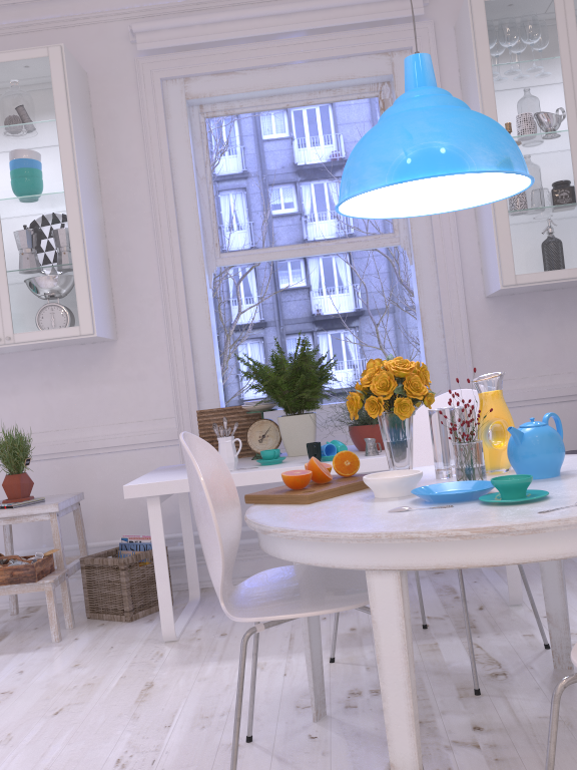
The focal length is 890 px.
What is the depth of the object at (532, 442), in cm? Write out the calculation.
Edges: (546, 413), (546, 478)
Real size ≈ 16.2 cm
Size in pixels = 478 - 413 = 65 px
Depth = focal length × real size / size in pixels = 890 × 16.2 / 65 = 221.8 cm
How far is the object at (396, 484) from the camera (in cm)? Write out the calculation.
Edges: (363, 481), (422, 476)
Real size ≈ 14.3 cm
Size in pixels = √((422 - 363)² + (481 - 476)²) = 59 px
Depth = focal length × real size / size in pixels = 890 × 14.3 / 59 = 215.7 cm
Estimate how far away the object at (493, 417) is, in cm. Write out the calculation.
Edges: (489, 372), (502, 471)
Real size ≈ 26.7 cm
Size in pixels = √((502 - 489)² + (471 - 372)²) = 100 px
Depth = focal length × real size / size in pixels = 890 × 26.7 / 100 = 237.6 cm
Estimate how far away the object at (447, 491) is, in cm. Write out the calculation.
Edges: (412, 493), (493, 486)
Real size ≈ 18.4 cm
Size in pixels = √((493 - 412)² + (493 - 486)²) = 81 px
Depth = focal length × real size / size in pixels = 890 × 18.4 / 81 = 202.2 cm
